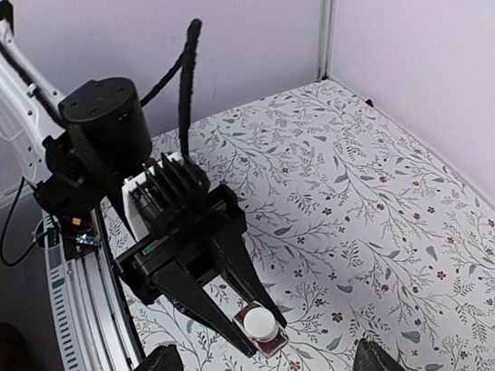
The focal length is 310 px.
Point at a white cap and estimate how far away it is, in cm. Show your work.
Location: (261, 326)
Edges: (246, 332), (274, 318)
Span in pixels = √((274 − 246)² + (332 − 318)²) = 31 px
True span ≈ 1.8 cm
Distance from the camera = focal length × true span ÷ span in pixels = 310 × 1.8 ÷ 31 = 18.0 cm
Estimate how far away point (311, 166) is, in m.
0.626
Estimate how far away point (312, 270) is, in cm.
47.8
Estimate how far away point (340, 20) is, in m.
0.745
